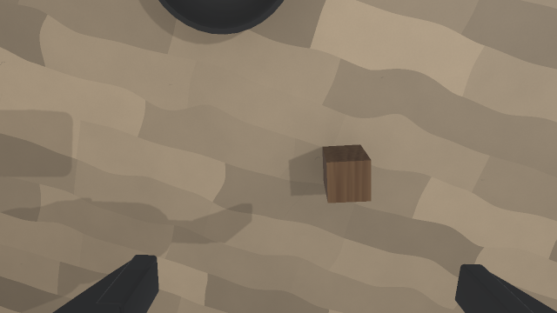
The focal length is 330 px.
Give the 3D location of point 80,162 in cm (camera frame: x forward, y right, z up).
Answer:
(23.9, -14.2, -0.4)

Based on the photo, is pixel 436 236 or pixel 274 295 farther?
pixel 274 295

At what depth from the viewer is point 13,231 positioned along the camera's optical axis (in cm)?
26.0

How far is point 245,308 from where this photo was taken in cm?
26.9

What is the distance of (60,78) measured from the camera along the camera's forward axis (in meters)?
0.222

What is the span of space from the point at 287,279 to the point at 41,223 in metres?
0.194

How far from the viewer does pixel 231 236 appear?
0.821ft

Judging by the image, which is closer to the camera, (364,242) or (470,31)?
(470,31)

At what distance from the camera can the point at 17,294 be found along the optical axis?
0.277m

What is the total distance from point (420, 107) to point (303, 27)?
9.0 centimetres

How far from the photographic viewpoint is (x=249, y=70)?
8.42 inches

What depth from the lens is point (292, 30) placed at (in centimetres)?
20.6

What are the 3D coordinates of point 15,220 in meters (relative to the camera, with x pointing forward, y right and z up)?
(0.256, -0.202, -0.049)

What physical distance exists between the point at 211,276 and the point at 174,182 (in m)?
0.082

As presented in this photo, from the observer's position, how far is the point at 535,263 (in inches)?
9.55

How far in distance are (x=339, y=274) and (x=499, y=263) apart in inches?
4.55
